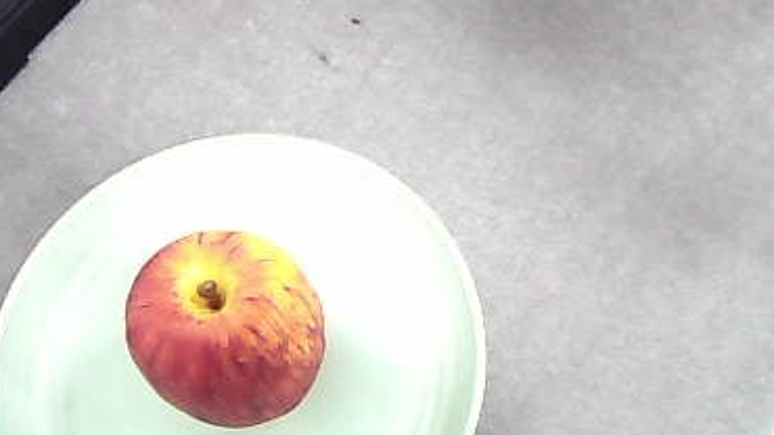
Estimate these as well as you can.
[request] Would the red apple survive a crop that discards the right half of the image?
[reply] yes
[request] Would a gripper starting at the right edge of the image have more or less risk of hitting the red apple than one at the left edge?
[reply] less
